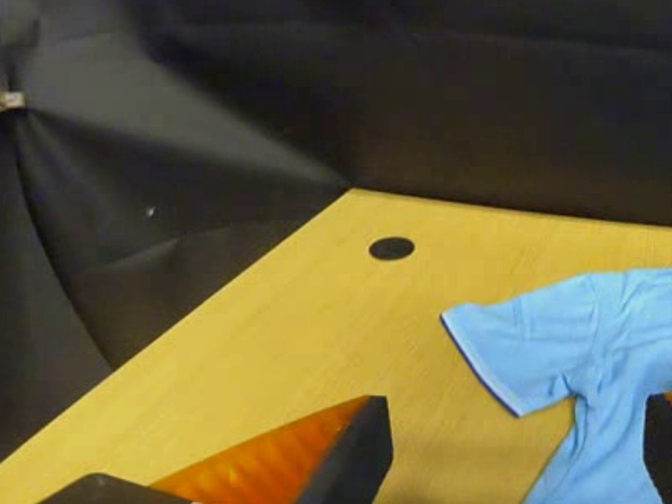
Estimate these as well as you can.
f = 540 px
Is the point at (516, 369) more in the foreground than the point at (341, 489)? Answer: Nope.
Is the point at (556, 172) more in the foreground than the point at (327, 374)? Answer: Nope.
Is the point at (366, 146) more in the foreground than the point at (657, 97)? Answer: Nope.
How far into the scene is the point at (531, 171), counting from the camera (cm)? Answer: 58.6 centimetres.
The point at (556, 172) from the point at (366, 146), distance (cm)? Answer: 24.3 centimetres.
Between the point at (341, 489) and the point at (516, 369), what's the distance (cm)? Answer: 33.8 centimetres.
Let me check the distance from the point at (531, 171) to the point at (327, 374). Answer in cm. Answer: 34.9 centimetres.
